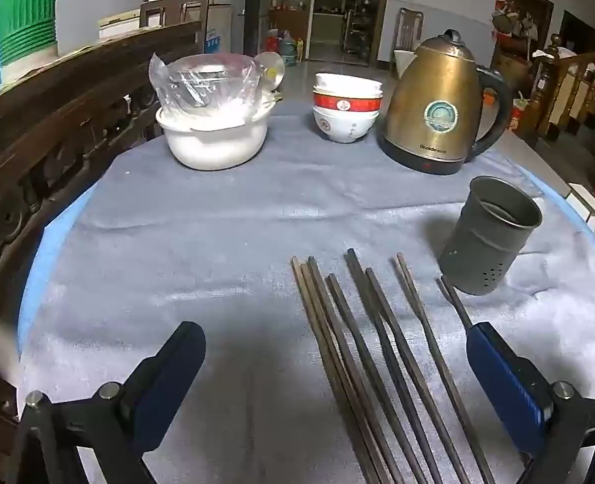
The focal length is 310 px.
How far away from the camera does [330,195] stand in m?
0.39

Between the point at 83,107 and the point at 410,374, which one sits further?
the point at 83,107

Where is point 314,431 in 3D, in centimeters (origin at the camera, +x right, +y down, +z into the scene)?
(0.8, 13.4, 18.9)

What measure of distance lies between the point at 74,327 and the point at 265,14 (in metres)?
3.97

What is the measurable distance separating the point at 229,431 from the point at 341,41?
16.776ft

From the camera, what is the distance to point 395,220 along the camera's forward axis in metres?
0.36

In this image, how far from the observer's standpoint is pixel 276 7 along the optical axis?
337.5 cm

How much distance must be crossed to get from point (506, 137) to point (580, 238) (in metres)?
2.72

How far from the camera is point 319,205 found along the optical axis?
1.229ft

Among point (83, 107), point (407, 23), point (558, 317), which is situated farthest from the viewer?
point (407, 23)

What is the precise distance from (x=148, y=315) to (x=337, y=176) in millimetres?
305

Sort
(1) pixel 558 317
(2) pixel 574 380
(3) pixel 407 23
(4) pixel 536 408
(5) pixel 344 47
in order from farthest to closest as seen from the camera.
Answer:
(5) pixel 344 47 → (3) pixel 407 23 → (1) pixel 558 317 → (2) pixel 574 380 → (4) pixel 536 408

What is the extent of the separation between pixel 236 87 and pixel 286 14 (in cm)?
422.5

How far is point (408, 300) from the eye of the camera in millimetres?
275

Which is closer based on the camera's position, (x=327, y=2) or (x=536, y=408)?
(x=536, y=408)

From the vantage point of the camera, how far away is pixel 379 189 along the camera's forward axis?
0.41 meters

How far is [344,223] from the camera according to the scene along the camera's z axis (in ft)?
1.16

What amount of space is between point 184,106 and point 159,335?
280 millimetres

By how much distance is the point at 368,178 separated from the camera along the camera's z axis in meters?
0.43

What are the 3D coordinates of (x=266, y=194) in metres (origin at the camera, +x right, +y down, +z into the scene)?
(-0.040, -0.060, 0.391)

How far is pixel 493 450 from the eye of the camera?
0.537 ft

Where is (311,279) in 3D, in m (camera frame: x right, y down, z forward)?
(0.013, 0.036, 0.291)

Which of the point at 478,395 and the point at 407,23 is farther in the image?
the point at 407,23
